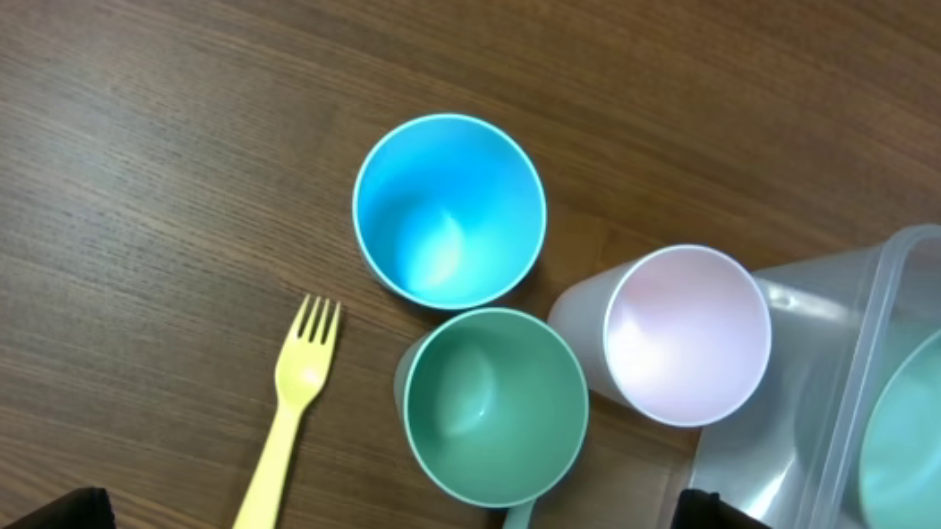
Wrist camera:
Question: From the blue cup @ (451, 215), is the teal bowl @ (913, 460) down or up in the frame?
Answer: Down

Question: Which way along the image's horizontal axis does the blue cup @ (451, 215) need to go to meet the container @ (856, 302)? Reply with left or right.
Answer: Right

Question: To place the container @ (856, 302) at the fork @ (308, 347), which direction across the image would it travel, left or right?
Answer: Left

Question: If the robot picked up the fork @ (308, 347), which horizontal direction would it need to carry it to reach the teal bowl @ (913, 460)?
Answer: Right

Question: For moving the container @ (856, 302) to the blue cup @ (451, 215), state the direction in the image: up or down.
Answer: Up

Question: If the gripper moves 4.4 inches straight forward, do its fingertips overshoot the position level with the teal bowl @ (913, 460)?
Answer: No

